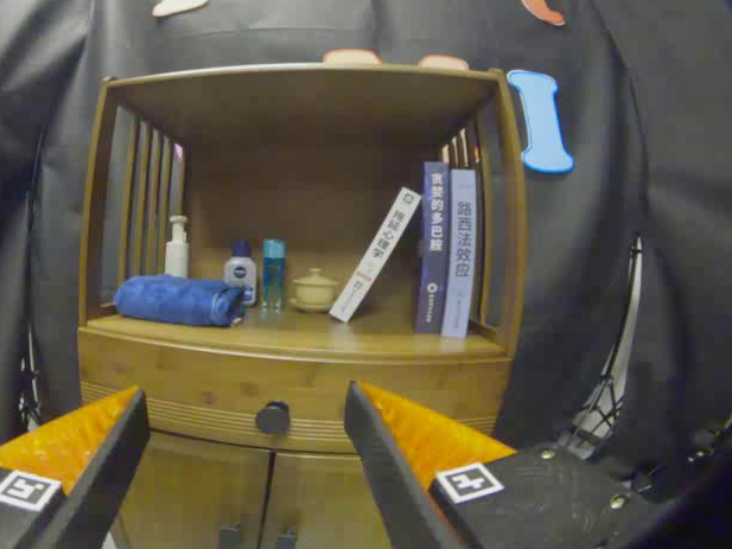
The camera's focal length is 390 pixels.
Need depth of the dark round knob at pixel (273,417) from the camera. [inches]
About 14.5 in.
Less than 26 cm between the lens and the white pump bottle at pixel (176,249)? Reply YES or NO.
NO
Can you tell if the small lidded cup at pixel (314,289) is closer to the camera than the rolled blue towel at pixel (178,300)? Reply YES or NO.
NO
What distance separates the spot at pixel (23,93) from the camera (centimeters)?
Somewhere near 51.3 cm.
